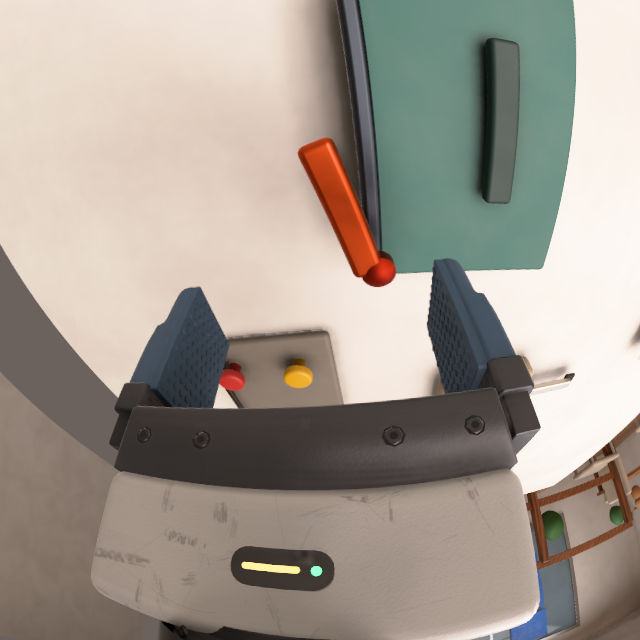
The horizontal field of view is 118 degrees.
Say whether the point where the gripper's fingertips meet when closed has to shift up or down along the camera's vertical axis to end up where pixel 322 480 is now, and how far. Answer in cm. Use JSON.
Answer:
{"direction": "down", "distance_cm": 3.7}

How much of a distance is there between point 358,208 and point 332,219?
0.014m

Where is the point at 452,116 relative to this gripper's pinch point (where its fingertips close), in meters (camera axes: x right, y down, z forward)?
(0.074, -0.108, 0.005)

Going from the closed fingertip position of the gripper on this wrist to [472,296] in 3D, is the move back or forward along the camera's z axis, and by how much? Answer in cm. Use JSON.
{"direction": "back", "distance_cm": 3.8}

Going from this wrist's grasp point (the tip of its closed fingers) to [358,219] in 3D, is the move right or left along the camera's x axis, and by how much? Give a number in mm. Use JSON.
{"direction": "right", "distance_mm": 20}

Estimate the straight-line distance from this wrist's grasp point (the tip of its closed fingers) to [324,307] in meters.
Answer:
0.179

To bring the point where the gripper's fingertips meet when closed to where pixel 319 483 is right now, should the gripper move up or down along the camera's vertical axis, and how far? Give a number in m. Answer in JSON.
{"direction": "down", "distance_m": 0.038}

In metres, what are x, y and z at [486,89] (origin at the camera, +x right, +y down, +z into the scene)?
(0.092, -0.128, 0.121)

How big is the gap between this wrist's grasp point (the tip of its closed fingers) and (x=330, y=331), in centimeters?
20.3

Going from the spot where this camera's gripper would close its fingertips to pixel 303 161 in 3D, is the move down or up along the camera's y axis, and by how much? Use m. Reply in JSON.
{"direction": "up", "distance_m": 0.066}

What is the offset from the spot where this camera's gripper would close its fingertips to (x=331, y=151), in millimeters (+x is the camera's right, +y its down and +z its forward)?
(6, -69, -7)

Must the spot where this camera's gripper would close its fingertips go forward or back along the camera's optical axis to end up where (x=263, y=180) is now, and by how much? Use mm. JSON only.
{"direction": "forward", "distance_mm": 90}

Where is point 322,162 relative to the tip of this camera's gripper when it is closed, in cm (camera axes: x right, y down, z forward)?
(0.2, -6.5, -0.4)

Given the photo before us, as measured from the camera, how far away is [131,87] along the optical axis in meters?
0.159

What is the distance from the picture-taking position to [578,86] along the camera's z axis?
0.135 m

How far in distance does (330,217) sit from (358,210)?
1.4 centimetres

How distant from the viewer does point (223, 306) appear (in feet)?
1.025

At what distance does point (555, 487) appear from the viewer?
3.364 m

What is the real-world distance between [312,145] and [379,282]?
8.3 cm

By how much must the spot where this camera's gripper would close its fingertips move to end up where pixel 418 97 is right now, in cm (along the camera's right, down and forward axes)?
(5.4, -11.4, 0.0)
